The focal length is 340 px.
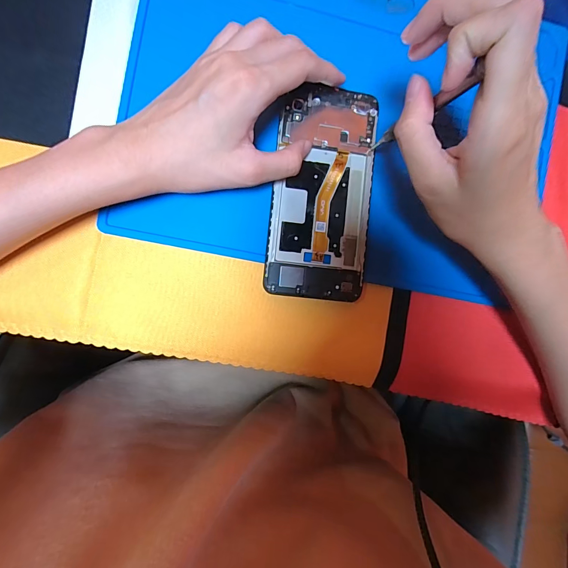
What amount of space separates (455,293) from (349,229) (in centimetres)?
9.9

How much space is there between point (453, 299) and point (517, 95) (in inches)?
6.20

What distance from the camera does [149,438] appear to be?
27.5 centimetres

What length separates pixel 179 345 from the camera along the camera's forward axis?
239 mm

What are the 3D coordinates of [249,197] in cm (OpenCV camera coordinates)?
(-2.4, -6.1, 23.9)

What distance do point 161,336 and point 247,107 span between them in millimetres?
157

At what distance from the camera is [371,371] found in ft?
0.838

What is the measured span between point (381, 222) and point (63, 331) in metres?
0.236

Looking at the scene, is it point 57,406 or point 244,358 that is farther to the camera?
point 57,406

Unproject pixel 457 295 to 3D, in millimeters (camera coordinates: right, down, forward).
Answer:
(135, 9, 262)

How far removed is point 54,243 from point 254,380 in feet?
0.750

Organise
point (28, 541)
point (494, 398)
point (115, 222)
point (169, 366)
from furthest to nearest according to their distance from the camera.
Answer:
point (169, 366), point (494, 398), point (115, 222), point (28, 541)

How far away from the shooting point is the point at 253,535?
0.211 m

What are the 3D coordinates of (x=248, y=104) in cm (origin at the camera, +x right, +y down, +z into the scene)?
(-2.0, -9.9, 18.7)

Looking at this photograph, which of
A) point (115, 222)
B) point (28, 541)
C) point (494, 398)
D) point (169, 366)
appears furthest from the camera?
point (169, 366)

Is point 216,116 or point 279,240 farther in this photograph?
point 279,240

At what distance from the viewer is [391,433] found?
0.418 metres

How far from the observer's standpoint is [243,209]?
0.242 metres

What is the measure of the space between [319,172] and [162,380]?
0.833 ft

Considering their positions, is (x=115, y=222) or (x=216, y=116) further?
(x=115, y=222)

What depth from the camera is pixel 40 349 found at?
37.4 cm

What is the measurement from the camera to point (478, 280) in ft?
0.857

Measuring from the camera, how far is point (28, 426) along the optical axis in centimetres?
25.1
